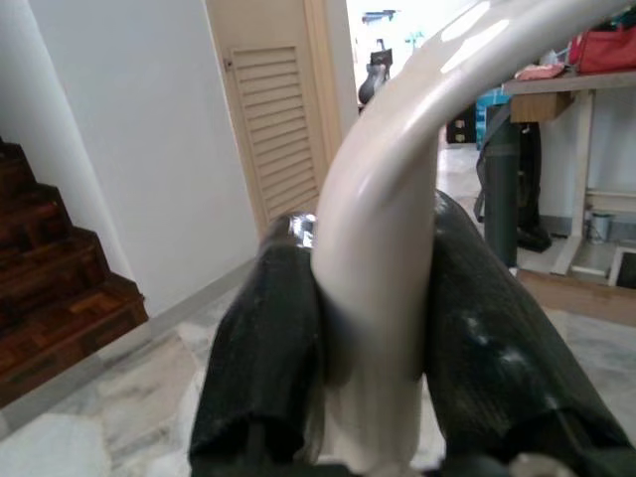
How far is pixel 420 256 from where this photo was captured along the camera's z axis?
0.204ft

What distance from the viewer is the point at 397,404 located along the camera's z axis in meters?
0.079

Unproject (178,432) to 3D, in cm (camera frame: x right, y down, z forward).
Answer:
(-35.5, 51.0, 101.0)

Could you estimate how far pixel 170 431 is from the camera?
1.016m

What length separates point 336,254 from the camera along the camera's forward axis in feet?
0.202

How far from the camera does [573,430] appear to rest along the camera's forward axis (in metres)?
0.075

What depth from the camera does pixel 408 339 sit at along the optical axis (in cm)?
6.8

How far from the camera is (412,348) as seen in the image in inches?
2.75

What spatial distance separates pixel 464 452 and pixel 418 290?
42 millimetres

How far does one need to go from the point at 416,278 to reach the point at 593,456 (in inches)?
1.92

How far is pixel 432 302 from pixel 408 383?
2.0 centimetres

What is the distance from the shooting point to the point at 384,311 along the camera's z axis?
64 mm

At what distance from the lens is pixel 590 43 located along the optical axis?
104.9cm

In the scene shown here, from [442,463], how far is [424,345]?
3.2 cm

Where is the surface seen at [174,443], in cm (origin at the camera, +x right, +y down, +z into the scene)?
(-35.6, 52.5, 98.4)

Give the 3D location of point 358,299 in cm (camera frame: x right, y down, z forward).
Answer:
(0.6, 1.1, 6.3)
